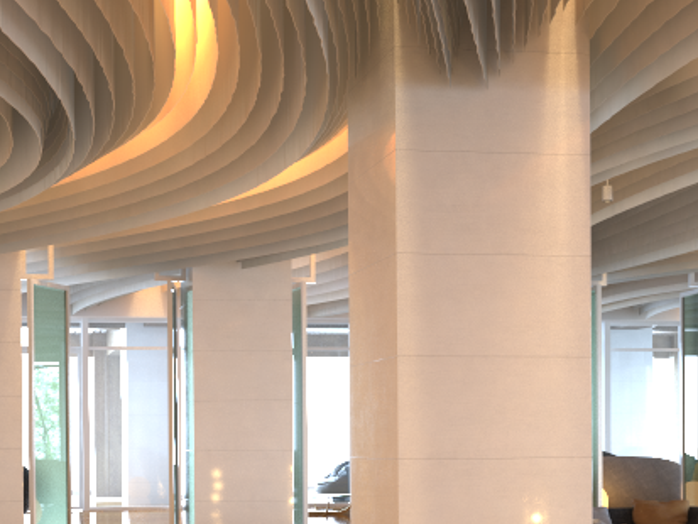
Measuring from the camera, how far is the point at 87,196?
49.2 ft

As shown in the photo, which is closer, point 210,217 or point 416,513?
point 416,513

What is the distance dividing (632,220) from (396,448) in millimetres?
9421

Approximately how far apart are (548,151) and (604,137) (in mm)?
2707

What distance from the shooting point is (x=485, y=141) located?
940cm

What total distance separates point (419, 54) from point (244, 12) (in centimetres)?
244

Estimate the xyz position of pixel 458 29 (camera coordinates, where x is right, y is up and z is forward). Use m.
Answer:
(0.66, 1.39, 9.41)

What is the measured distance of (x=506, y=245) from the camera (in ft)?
30.7

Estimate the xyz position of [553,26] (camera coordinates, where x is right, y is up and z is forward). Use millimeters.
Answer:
(1255, 1435, 9593)

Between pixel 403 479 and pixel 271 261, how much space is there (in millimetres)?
9267

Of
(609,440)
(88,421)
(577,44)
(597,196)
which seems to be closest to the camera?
(577,44)

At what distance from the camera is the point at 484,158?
9388 mm

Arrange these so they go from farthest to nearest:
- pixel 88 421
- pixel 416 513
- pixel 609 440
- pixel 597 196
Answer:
pixel 609 440
pixel 88 421
pixel 597 196
pixel 416 513

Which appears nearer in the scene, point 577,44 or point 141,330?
point 577,44

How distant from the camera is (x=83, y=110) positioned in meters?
11.9

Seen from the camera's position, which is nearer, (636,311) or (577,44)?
(577,44)

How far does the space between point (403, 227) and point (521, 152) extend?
891 mm

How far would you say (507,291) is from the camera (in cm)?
933

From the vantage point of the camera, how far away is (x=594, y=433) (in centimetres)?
2001

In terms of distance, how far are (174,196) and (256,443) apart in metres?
5.29

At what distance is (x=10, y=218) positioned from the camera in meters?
16.1

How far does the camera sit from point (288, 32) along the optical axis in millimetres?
11145

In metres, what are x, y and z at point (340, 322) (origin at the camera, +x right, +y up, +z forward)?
(-0.15, -1.07, 26.76)
